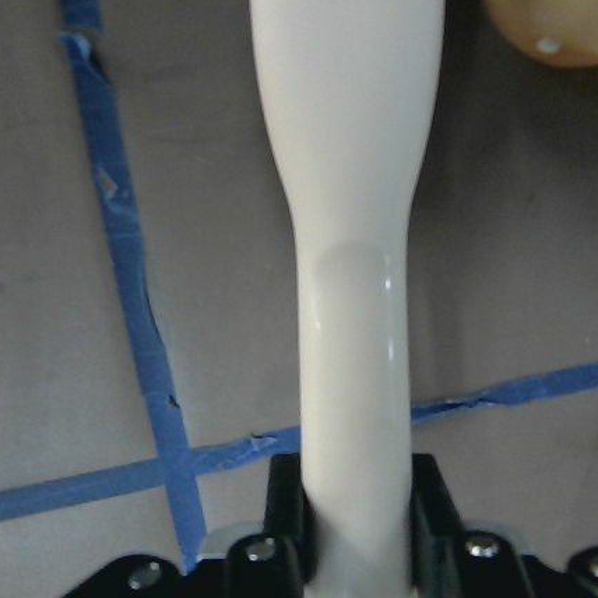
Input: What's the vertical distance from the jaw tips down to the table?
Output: 5.1 centimeters.
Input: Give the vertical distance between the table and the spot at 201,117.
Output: 0.0 centimeters.
